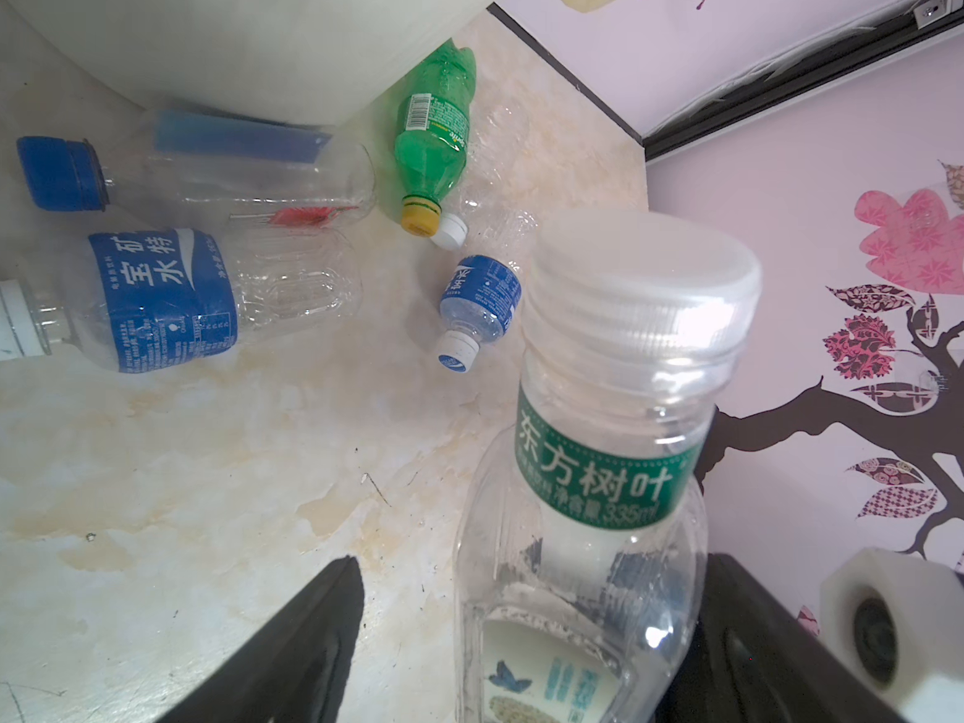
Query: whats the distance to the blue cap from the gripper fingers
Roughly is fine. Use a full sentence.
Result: The straight-line distance between the gripper tips and the blue cap is 26 cm.
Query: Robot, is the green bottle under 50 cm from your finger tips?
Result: Yes
